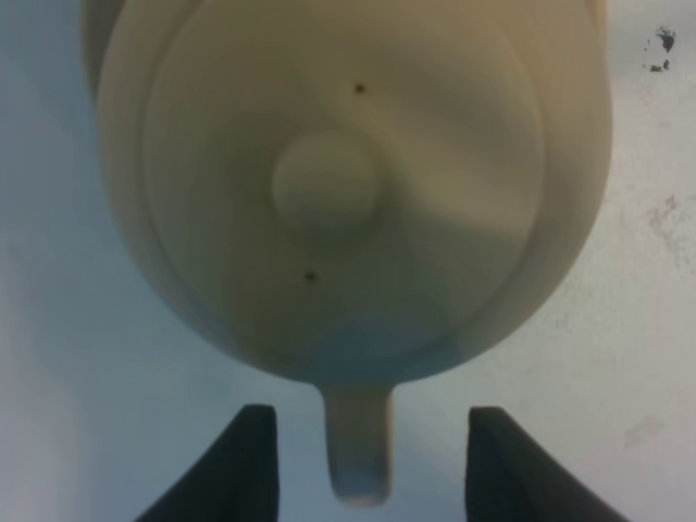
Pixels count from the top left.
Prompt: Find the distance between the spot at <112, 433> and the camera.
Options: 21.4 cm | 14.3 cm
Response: 21.4 cm

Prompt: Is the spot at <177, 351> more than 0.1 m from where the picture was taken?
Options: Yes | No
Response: Yes

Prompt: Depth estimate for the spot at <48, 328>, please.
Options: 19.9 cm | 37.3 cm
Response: 19.9 cm

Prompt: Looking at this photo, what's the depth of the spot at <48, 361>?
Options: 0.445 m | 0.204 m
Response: 0.204 m

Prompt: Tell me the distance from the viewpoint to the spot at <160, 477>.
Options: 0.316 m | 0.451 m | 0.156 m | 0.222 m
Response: 0.222 m

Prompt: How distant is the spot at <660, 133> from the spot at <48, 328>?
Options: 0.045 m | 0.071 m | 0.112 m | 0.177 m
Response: 0.177 m

